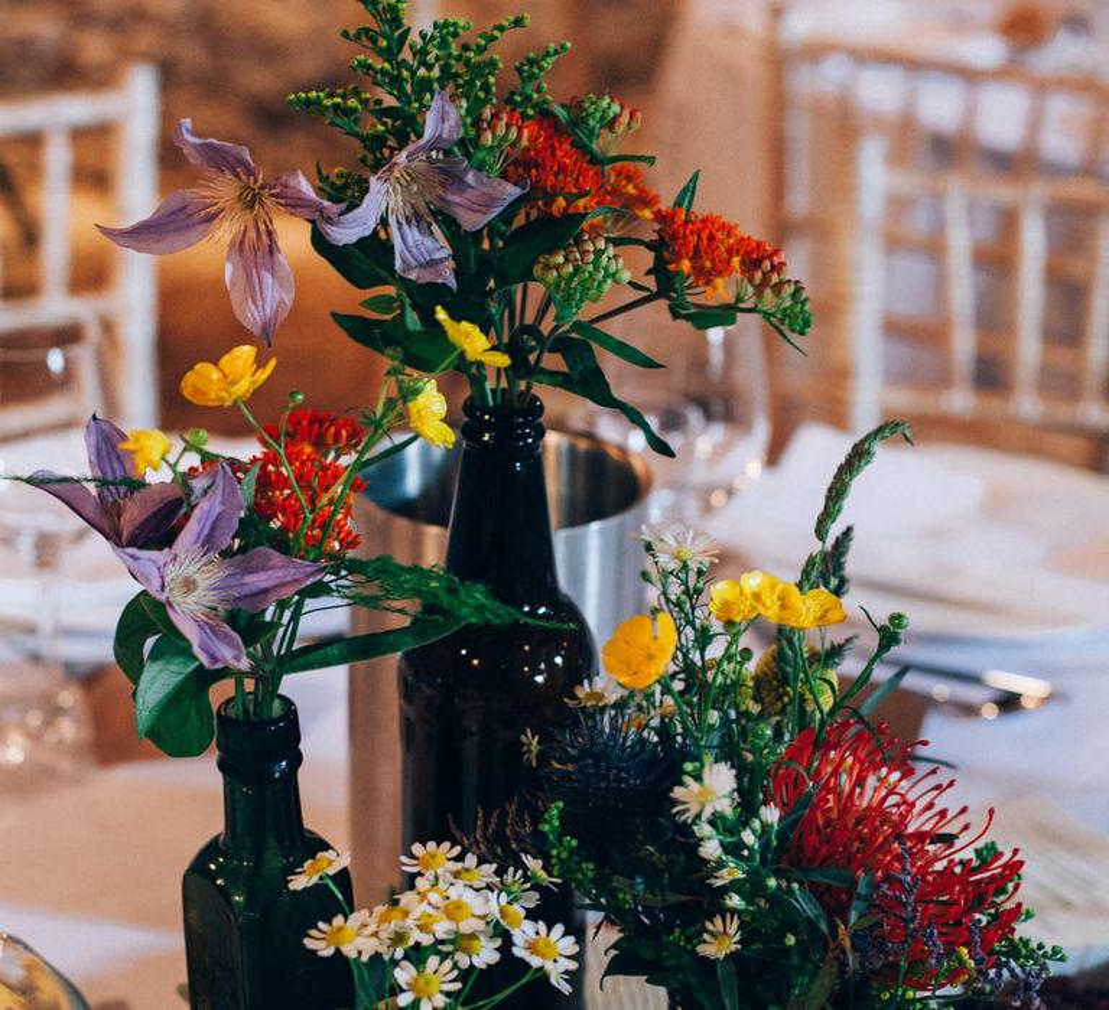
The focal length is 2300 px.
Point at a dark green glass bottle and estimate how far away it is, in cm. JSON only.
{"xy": [257, 888], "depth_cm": 78.1}
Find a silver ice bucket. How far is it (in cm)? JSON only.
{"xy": [419, 536], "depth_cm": 89.3}
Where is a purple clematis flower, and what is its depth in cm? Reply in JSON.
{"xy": [236, 221], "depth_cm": 75.8}
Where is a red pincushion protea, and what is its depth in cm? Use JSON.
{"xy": [897, 853], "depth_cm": 72.7}
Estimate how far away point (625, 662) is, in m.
0.72
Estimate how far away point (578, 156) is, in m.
0.77
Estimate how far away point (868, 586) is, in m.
1.19
